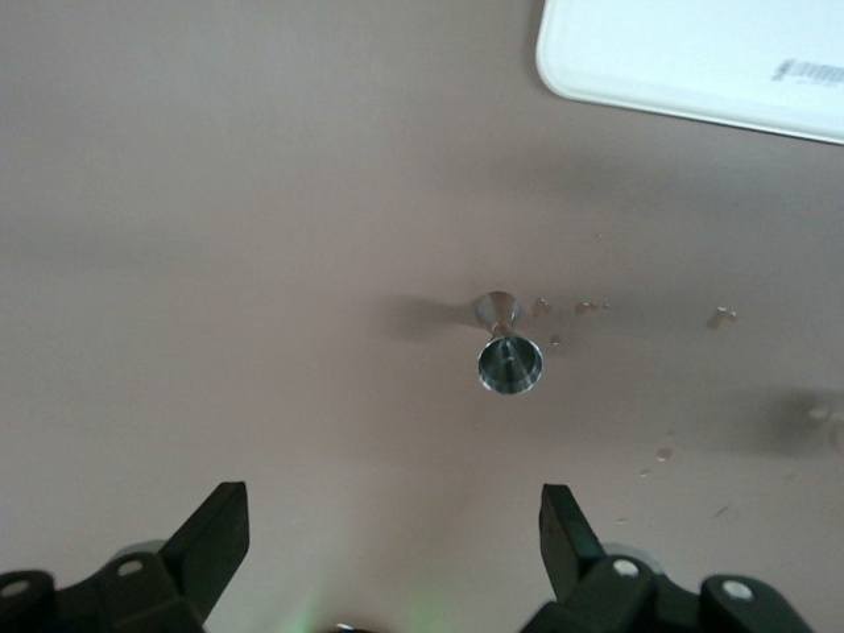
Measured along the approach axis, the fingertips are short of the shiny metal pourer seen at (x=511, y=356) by 20.7 cm.
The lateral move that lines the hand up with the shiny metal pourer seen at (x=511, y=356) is 7.1 cm right.
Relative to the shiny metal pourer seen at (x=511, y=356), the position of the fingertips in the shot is lower.
